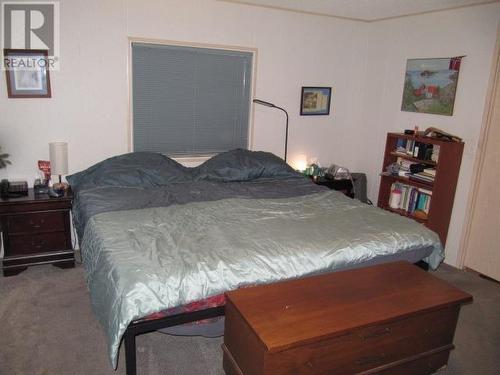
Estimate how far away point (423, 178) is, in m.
3.843
